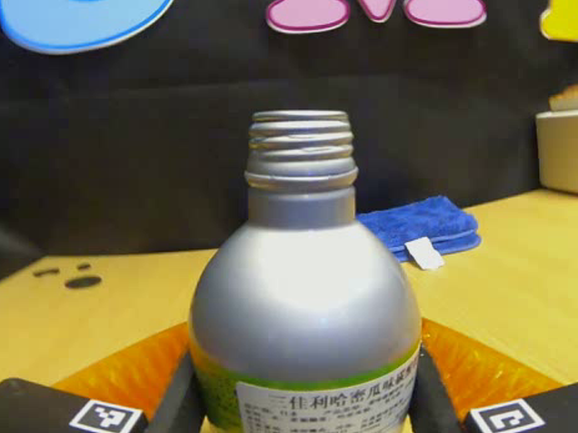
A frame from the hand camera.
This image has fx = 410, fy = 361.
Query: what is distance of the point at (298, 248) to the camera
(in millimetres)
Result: Somewhere near 92 millimeters.
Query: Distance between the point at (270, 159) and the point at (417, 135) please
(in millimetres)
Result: Estimated: 534 millimeters.
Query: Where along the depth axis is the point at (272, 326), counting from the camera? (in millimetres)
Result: Looks like 86 millimeters.
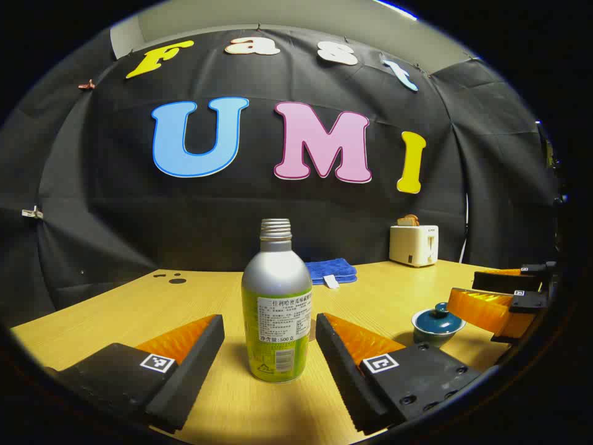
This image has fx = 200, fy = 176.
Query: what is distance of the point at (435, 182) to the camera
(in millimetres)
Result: Somewhere near 679 millimeters.
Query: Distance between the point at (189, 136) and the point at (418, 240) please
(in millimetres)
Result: Estimated: 872 millimeters.
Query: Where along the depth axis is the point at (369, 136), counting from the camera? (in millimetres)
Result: Looks like 665 millimeters.
